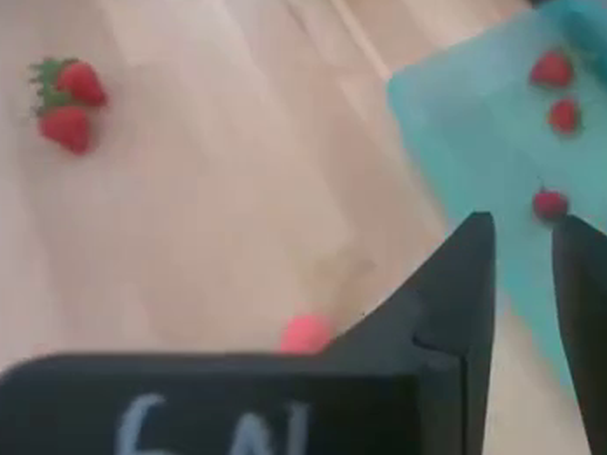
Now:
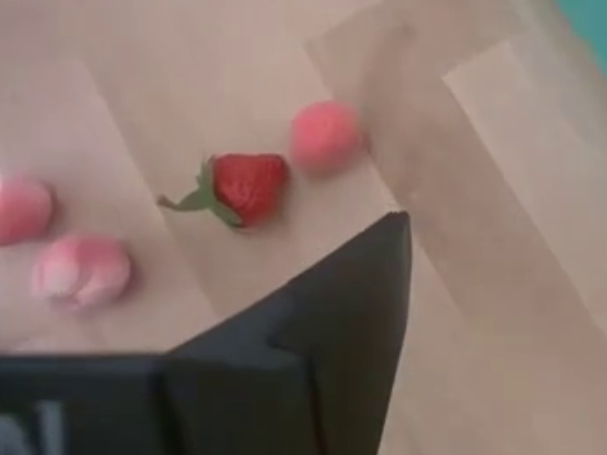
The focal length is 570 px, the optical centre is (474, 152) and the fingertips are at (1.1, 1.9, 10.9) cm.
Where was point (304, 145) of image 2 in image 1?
[289, 344]
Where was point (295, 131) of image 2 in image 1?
[283, 335]
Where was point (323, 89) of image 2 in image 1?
[305, 306]
